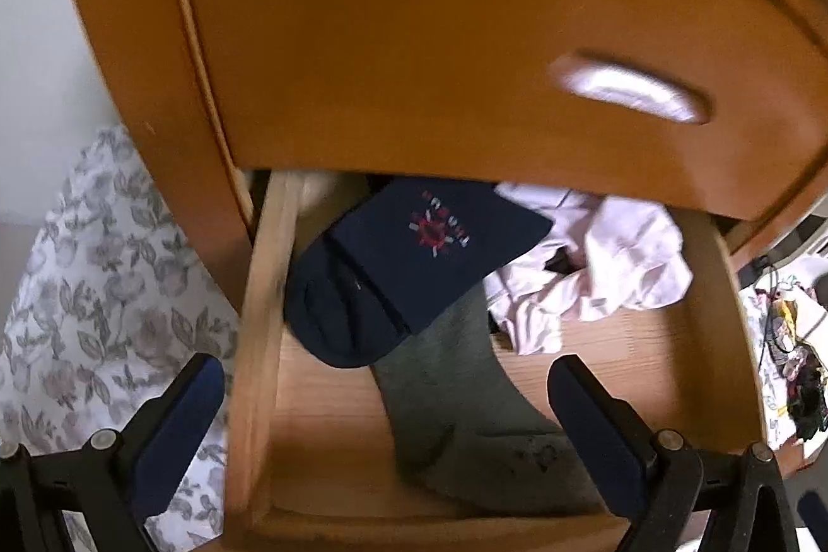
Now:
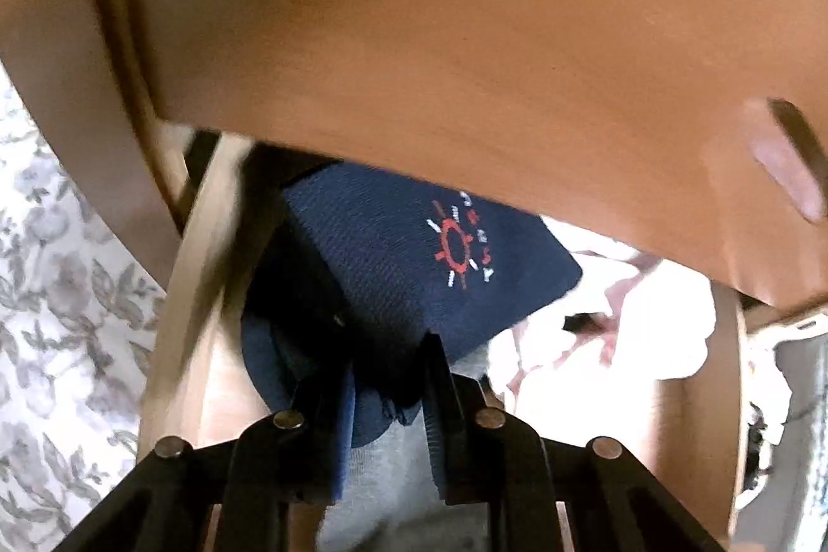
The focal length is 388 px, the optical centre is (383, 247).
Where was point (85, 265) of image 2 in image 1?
[165, 314]
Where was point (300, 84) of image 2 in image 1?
[308, 132]
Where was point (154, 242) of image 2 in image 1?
[232, 259]
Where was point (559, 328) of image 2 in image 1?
[540, 270]
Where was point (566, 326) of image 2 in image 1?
[546, 268]
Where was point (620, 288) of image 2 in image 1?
[579, 227]
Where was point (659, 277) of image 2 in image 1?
[611, 211]
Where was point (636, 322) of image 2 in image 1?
[604, 253]
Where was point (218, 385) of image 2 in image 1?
[289, 351]
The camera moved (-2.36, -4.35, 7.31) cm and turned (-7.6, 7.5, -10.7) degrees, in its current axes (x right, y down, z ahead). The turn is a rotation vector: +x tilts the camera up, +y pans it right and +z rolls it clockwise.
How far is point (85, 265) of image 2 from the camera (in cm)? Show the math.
Match in image 1: (165, 314)
Lens distortion: too large to triangulate
Depth by eye ~ 30.2 cm
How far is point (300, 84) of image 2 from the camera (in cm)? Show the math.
Match in image 1: (308, 132)
Lens distortion: too large to triangulate
Depth by eye ~ 7.8 cm
